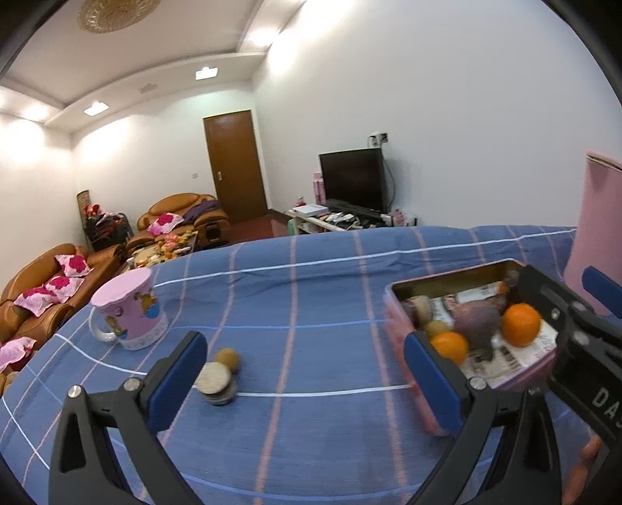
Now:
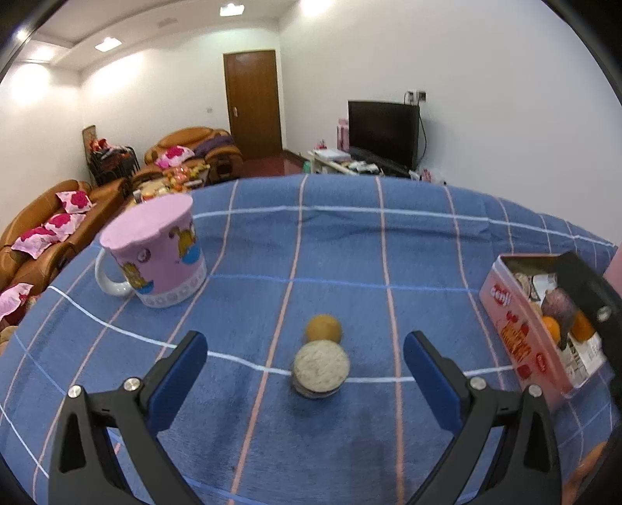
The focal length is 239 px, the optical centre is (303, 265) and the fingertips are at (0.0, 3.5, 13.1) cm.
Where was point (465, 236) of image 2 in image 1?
[373, 272]
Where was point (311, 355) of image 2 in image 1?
[205, 371]
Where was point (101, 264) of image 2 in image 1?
[93, 319]
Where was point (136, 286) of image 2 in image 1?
[117, 333]
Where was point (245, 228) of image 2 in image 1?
[194, 291]
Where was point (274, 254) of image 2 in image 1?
[213, 309]
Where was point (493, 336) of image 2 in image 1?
[390, 359]
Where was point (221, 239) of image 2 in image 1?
[179, 300]
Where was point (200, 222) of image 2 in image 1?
[164, 288]
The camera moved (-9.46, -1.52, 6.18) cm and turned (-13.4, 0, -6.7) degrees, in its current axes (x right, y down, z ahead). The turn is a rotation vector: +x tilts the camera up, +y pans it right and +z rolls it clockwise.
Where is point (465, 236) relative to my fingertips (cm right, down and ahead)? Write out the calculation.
Match in image 1: (373, 272)
Lens distortion: too large to triangulate
Estimated depth ≈ 22.4 cm
Right of the camera ≈ 18.3 cm
Down from the camera ≈ -3.3 cm
Offset = (right, down, depth) − fingertips = (18.3, -3.3, 22.4) − (0.0, 3.5, 13.1) = (18.3, -6.8, 9.3) cm
Is that point where the fingertips would close? no
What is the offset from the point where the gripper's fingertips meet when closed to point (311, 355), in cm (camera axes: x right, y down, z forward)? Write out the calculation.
Match in image 1: (205, 371)
Lens distortion: too large to triangulate
Estimated depth ≈ 12.9 cm
Right of the camera ≈ 0.4 cm
Down from the camera ≈ 5.1 cm
Offset = (right, down, depth) − fingertips = (0.4, 5.1, 12.9) − (0.0, 3.5, 13.1) = (0.4, 1.6, -0.2) cm
Is that point where the fingertips would close? maybe
